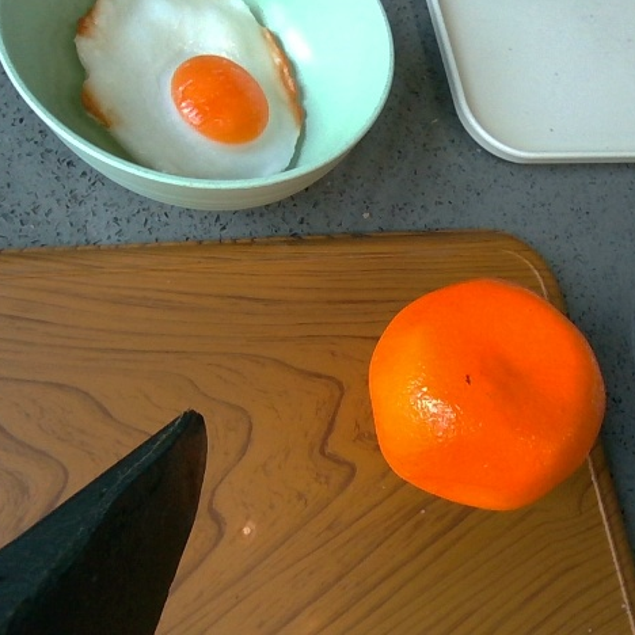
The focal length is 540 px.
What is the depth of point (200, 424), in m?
0.099
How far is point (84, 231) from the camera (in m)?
0.203
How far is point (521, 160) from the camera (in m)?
0.261
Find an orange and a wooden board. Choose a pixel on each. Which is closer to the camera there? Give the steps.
Orange: at (487, 384), depth ≈ 14.8 cm
Wooden board: at (75, 350), depth ≈ 17.8 cm
Compare the depths: 14.8 < 17.8
Closer: orange
